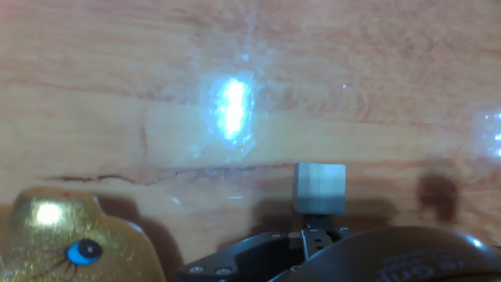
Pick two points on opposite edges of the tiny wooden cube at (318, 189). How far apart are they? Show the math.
Actual span ≈ 2.9 cm
Opposite edges: (293, 188), (344, 190)
Apparent span = sqrt((344 - 293)^2 + (190 - 188)^2) = 51 px
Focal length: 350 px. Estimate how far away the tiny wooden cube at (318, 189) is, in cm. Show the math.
Depth = focal length * actual span / apparent span = 350 * 2.9 / 51 = 19.9 cm
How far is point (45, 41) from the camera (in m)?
0.236
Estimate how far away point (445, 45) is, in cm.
24.1
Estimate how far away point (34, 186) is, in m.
0.232
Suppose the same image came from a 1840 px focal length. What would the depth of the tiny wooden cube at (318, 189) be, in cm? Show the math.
Depth = focal length * actual span / apparent span = 1840 * 2.9 / 51 = 104.6 cm
